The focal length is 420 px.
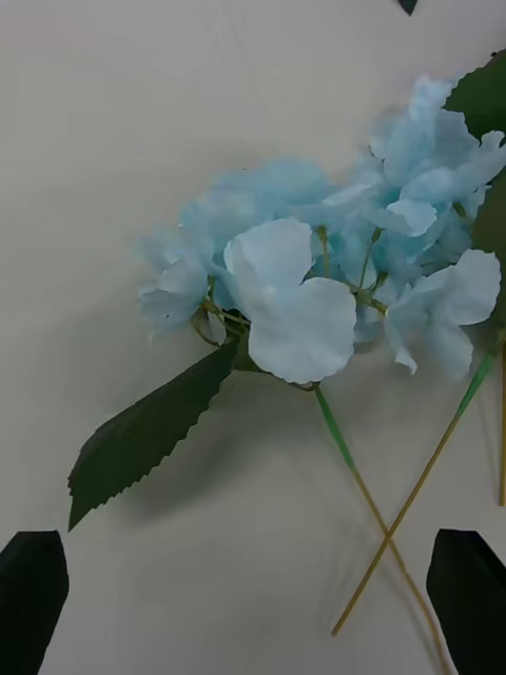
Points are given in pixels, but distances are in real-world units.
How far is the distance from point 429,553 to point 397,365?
0.116 meters

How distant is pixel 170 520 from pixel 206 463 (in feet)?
0.108

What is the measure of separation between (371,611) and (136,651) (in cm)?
13.0

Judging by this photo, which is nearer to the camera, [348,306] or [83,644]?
[348,306]

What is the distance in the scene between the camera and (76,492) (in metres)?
0.154

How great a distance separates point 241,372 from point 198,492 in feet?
0.220

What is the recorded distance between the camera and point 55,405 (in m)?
0.202

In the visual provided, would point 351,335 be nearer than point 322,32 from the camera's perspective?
Yes

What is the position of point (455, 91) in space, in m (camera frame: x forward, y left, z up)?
(0.213, -0.107, 0.129)

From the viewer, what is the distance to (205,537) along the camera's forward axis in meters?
0.213

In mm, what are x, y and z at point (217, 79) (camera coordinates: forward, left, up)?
(258, 21, 163)

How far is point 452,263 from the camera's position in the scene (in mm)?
226

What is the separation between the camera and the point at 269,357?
14.7 centimetres

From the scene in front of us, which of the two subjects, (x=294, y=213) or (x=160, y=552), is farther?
(x=160, y=552)

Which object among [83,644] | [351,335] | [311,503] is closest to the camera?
[351,335]

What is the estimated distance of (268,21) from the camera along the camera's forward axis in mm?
277

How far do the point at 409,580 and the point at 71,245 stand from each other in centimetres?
27.2

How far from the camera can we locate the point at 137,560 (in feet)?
0.662

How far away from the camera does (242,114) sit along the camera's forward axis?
26.0 centimetres

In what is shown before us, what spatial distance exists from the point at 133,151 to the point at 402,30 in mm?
239

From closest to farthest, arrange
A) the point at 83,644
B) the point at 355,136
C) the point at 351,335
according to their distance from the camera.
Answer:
the point at 351,335 → the point at 83,644 → the point at 355,136

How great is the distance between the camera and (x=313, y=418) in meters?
0.242

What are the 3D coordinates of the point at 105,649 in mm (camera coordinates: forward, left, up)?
(192, 68, -146)
